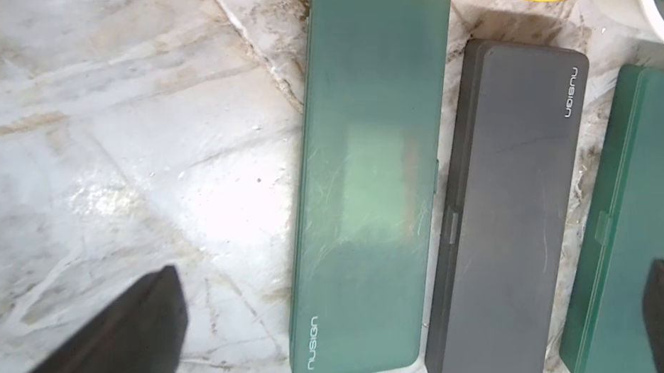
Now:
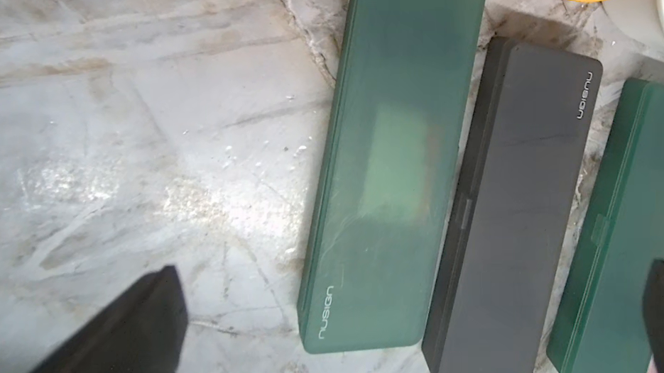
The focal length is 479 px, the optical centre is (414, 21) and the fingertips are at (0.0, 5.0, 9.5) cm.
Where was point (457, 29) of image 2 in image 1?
[424, 40]
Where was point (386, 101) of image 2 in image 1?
[356, 124]
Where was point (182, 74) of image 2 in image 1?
[140, 118]
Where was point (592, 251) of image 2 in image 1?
[597, 250]
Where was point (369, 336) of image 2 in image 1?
[362, 361]
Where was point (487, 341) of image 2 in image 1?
[489, 352]
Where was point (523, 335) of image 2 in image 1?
[528, 341]
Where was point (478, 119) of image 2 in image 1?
[459, 128]
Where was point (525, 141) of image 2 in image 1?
[509, 147]
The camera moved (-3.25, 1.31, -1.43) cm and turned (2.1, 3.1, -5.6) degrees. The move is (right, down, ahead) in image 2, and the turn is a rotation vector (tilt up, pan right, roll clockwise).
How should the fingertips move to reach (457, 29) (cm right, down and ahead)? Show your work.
In image 1: (424, 40)
Lens distortion: small
With the camera's turn undone = (424, 40) rotated by (-2.1, -3.1, 5.6) degrees = (395, 57)
Parallax in x = 395 - 457 = -62 px
Pixels from centre = 395 - 414 = -19 px
Depth = (focal length * move right - pixels from centre * move ahead) / parallax = (479 * (-3.25) - (-19) * (-1.43)) / (-62) = (-1556.75 - 27.17) / (-62) = -1583.92 / (-62) = 25.5 cm
Right of the camera = (x - centre x) * depth / focal length = (457 - 414) * 25.5 / 479 = 2.3 cm
Down from the camera = (y - centre y) * depth / focal length = (29 - 21) * 25.5 / 479 = 0.4 cm
From the fingertips = (right, down, depth) - fingertips = (2.3, 0.4, 25.5) - (0.0, 5.0, 9.5) = (2.3, -4.6, 16.0) cm
Between the fingers? no
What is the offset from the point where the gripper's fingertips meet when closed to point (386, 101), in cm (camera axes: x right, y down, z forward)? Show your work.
In image 1: (356, 124)
Lens distortion: small
With the camera's turn undone = (356, 124) rotated by (-2.1, -3.1, 5.6) degrees = (318, 136)
Parallax in x = 318 - 386 = -68 px
Pixels from centre = 318 - 414 = -96 px
Depth = (focal length * move right - pixels from centre * move ahead) / parallax = (479 * (-3.25) - (-96) * (-1.43)) / (-68) = (-1556.75 - 137.28) / (-68) = -1694.03 / (-68) = 24.9 cm
Right of the camera ≈ -1.5 cm
Down from the camera ≈ 3.9 cm
From the fingertips = (right, down, depth) - fingertips = (-1.5, 3.9, 24.9) - (0.0, 5.0, 9.5) = (-1.5, -1.1, 15.4) cm
Between the fingers? no
